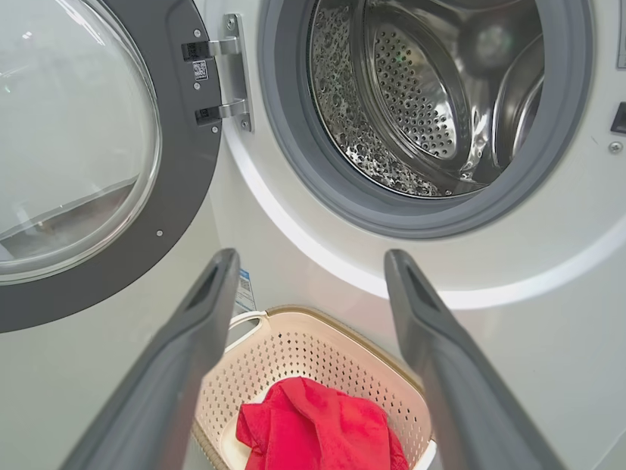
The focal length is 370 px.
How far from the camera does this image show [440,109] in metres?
0.706

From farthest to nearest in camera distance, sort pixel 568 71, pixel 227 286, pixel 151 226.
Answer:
pixel 151 226 → pixel 568 71 → pixel 227 286

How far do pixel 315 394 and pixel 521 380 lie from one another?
241 millimetres

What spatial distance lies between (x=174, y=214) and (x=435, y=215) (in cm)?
30.4

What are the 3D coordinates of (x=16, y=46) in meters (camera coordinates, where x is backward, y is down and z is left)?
(-0.289, -0.152, 0.238)

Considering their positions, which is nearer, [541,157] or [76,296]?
[541,157]

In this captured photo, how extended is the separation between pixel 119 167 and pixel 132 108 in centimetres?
6.1

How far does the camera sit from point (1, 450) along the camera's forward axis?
504 millimetres

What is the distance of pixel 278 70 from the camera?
43.5 centimetres

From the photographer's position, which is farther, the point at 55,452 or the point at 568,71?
the point at 55,452

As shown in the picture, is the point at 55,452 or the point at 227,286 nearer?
the point at 227,286

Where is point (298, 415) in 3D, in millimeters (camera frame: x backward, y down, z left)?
(-458, 226, 19)

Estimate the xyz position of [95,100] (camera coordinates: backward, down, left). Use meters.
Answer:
(-0.347, -0.127, 0.205)

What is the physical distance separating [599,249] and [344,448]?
0.304 metres

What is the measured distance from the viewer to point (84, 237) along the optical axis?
37.9 centimetres

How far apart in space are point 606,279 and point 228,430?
0.468m

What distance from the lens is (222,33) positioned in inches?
17.68

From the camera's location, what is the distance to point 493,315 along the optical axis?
0.380m

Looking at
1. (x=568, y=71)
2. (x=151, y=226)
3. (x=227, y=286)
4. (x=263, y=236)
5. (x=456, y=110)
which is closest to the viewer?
(x=227, y=286)

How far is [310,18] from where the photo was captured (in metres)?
0.444

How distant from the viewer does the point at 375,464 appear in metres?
0.384

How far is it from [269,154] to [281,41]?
0.440 ft

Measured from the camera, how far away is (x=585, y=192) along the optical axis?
0.302m
